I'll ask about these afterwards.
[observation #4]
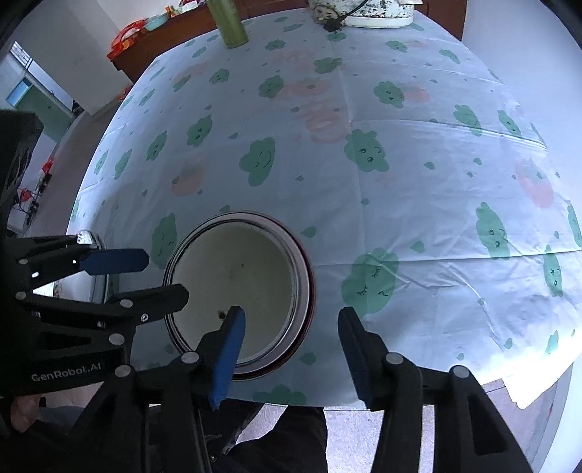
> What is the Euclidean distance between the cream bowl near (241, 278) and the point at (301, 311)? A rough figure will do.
I'd say 81 mm.
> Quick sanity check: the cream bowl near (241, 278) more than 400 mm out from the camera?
No
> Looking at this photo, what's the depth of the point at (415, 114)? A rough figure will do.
The depth is 255 mm.
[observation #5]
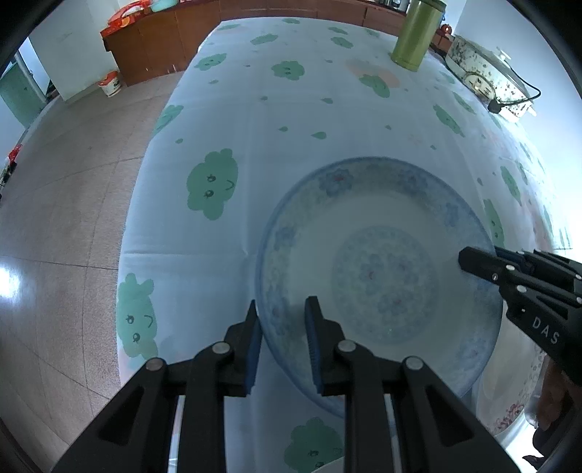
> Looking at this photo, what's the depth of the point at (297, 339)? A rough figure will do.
Maybe 126 mm.
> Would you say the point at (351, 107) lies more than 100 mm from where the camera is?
Yes
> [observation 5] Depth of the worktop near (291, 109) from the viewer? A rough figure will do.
199 mm from the camera.
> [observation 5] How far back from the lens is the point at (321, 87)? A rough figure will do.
Roughly 215 mm.
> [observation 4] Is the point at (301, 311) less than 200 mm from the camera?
Yes
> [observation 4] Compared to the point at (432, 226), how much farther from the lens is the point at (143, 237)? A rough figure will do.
74 mm behind.
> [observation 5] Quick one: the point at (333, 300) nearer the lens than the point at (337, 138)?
Yes
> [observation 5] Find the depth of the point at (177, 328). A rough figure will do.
Roughly 136 mm from the viewpoint.
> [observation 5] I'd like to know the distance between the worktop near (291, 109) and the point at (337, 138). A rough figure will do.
About 60 mm apart.
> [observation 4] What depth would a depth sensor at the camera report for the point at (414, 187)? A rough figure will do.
221 mm, roughly.
